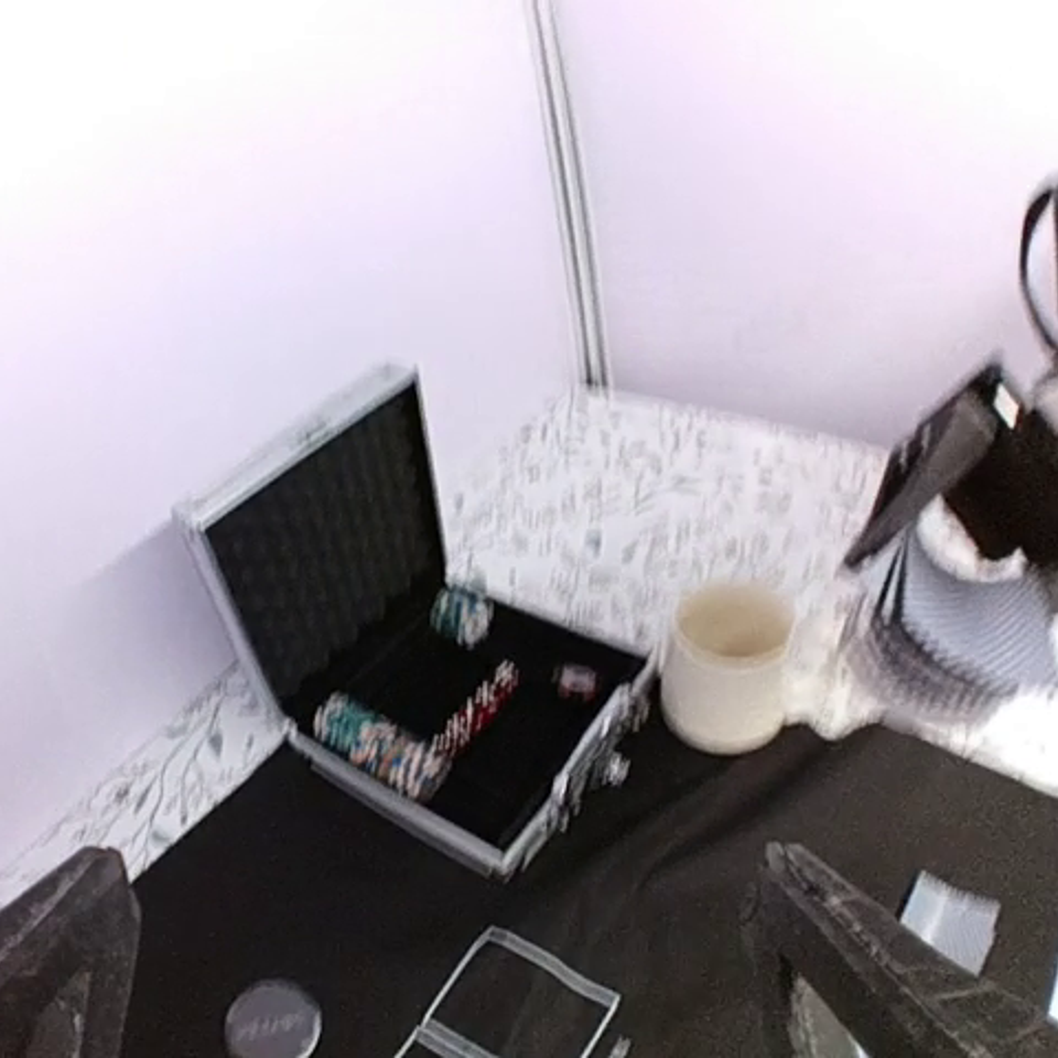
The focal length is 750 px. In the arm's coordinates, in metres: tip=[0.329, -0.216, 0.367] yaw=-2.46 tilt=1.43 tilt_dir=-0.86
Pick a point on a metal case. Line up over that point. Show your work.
Metal case: pixel (208, 516)
Where the gripper would land: below the image
Offset right in the image ≈ -0.159 m
Offset up in the image ≈ 0.305 m
Image right, in the arm's axes = (cos(yaw), sin(yaw)) = (cos(-2.46), sin(-2.46)) = (-0.777, -0.630)
Image up, in the arm's axes = (-sin(yaw), cos(yaw)) = (0.630, -0.777)
Move = offset right × image right + offset up × image up = -0.159 × (-0.777, -0.630) + 0.305 × (0.630, -0.777) = (0.316, -0.137) m
New position = tip + move = (0.329, -0.216) + (0.316, -0.137) = (0.645, -0.353) m
Distance to move = √(0.316² + (-0.137)²) = 0.344 m
Lined up already (within 0.02 m)? 0.344 ≥ 0.02, so no
